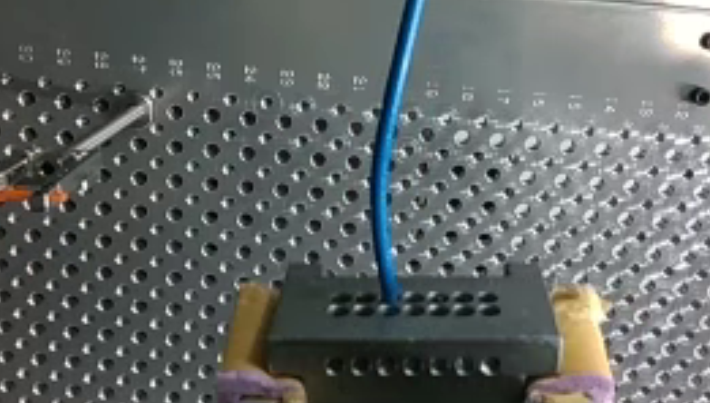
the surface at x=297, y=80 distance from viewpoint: 17.7 inches
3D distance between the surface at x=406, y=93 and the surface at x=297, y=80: 2.4 inches
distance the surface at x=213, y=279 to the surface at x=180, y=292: 0.8 inches
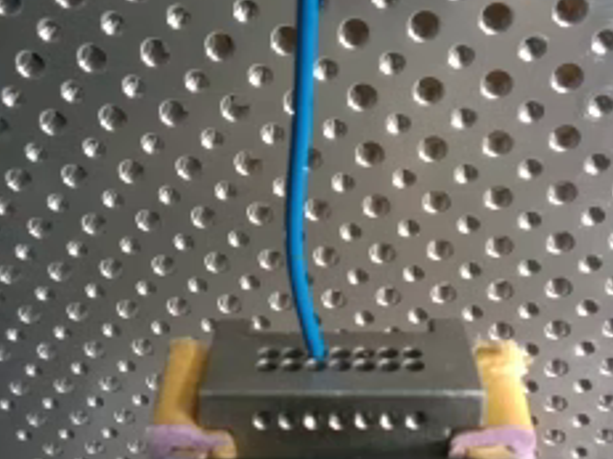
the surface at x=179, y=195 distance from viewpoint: 10.8 inches
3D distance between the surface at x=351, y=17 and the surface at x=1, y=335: 7.6 inches
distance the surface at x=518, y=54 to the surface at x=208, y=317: 5.9 inches
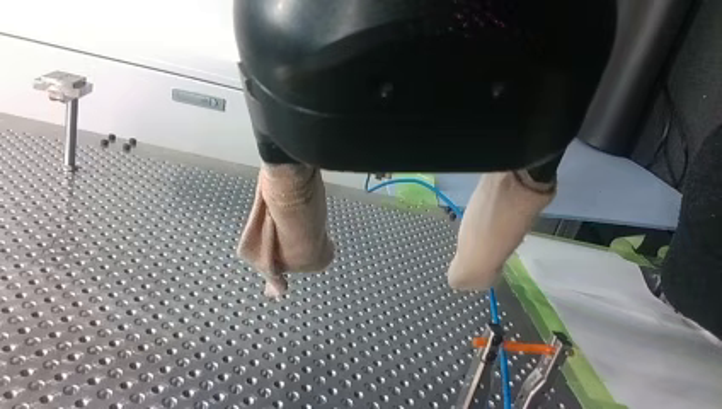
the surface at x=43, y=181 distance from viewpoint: 22.7 inches
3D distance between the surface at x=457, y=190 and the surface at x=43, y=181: 24.4 inches
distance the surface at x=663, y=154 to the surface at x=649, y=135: 2.9 inches
